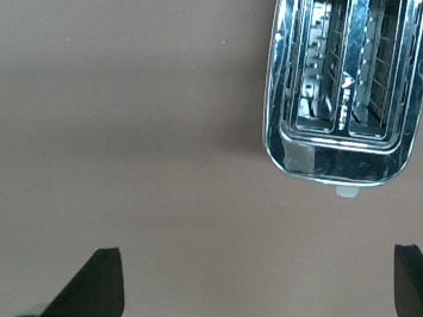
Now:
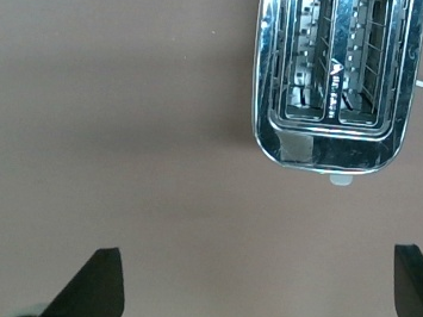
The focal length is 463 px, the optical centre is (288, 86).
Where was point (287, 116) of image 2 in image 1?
[298, 127]
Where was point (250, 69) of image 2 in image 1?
[262, 80]
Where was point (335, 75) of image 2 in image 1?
[346, 88]
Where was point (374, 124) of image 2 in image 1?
[383, 137]
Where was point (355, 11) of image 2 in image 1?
[366, 26]
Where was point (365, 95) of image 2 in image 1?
[372, 109]
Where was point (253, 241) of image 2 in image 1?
[255, 250]
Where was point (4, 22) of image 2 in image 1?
[17, 25]
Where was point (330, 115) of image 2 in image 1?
[340, 127]
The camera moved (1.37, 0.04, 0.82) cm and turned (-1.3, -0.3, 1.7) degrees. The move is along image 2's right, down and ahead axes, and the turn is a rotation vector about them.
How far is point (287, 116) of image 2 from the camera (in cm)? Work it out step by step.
Same point in image 1: (298, 127)
Lens distortion: small
With the camera's turn undone = (298, 127) rotated by (1.3, 0.3, -1.7) degrees = (301, 116)
Shift in x = 301 - 287 = 14 px
Pixels from centre = 301 - 288 = 13 px
Depth = (focal length * move right - pixels from centre * move ahead) / shift = (463 * 1.37 - 13 * 0.82) / 14 = (634.31 - 10.66) / 14 = 623.65 / 14 = 44.5 cm
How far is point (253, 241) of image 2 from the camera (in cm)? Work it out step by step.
Same point in image 1: (255, 250)
Lens distortion: small
With the camera's turn undone = (255, 250) rotated by (1.3, 0.3, -1.7) degrees = (262, 239)
Shift in x = 262 - 253 = 9 px, too small to triangulate
Estimated depth ~ 65.8 cm
